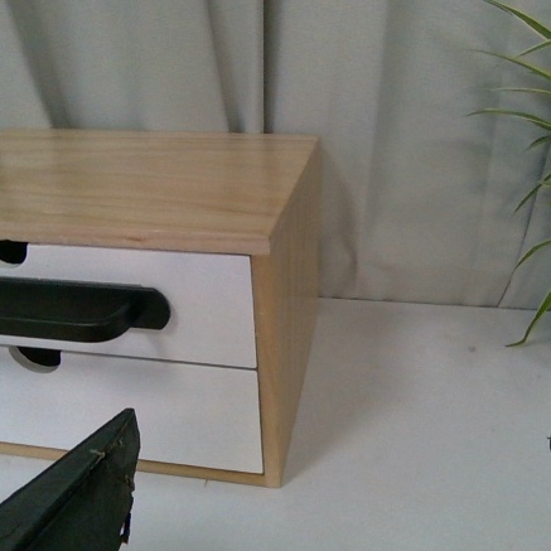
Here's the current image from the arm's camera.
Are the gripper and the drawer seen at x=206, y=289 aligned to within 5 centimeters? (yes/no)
No
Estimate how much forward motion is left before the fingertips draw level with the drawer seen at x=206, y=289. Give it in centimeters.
18.7 centimeters
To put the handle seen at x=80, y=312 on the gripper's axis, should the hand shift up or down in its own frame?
Down
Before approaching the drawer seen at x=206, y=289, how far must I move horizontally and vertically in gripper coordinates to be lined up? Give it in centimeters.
Left: 6.1 centimeters, down: 6.9 centimeters
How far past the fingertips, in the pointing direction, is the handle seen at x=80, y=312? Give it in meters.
0.178 meters
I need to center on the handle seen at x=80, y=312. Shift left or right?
Left
